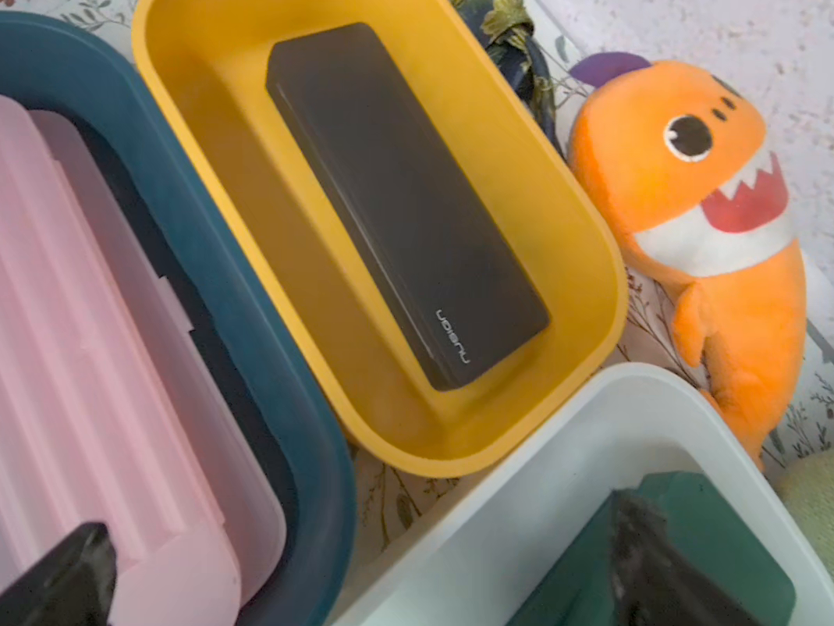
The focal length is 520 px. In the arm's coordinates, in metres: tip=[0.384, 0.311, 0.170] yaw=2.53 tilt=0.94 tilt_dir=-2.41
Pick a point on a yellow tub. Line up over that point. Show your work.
Yellow tub: pixel (203, 162)
Where the gripper would land: (271, 540)
Error right in the image: about -0.043 m
Error up in the image: about 0.126 m
Image right, in the arm's axes = (cos(yaw), sin(yaw)) = (cos(2.53), sin(2.53)) = (-0.819, 0.574)
Image up, in the arm's axes = (-sin(yaw), cos(yaw)) = (-0.574, -0.819)
Move = error right * image right + error up * image up = -0.043 * (-0.819, 0.574) + 0.126 * (-0.574, -0.819) = (-0.037, -0.128) m
New position = tip + move = (0.384, 0.311) + (-0.037, -0.128) = (0.347, 0.183) m
Distance to move = sqrt((-0.037)^2 + (-0.128)^2) = 0.133 m
Lined up before the move (within 0.02 m)? 0.133 >= 0.02, so no
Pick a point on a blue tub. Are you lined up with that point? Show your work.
Blue tub: pixel (139, 138)
Where the gripper would land: (271, 540)
Error right in the image: about -0.072 m
Error up in the image: about 0.144 m
Image right, in the arm's axes = (cos(yaw), sin(yaw)) = (cos(2.53), sin(2.53)) = (-0.819, 0.574)
Image up, in the arm's axes = (-sin(yaw), cos(yaw)) = (-0.574, -0.819)
Move = error right * image right + error up * image up = -0.072 * (-0.819, 0.574) + 0.144 * (-0.574, -0.819) = (-0.024, -0.159) m
New position = tip + move = (0.384, 0.311) + (-0.024, -0.159) = (0.360, 0.152) m
Distance to move = sqrt((-0.024)^2 + (-0.159)^2) = 0.161 m
Lined up (within 0.02 m)? 0.161 >= 0.02, so no
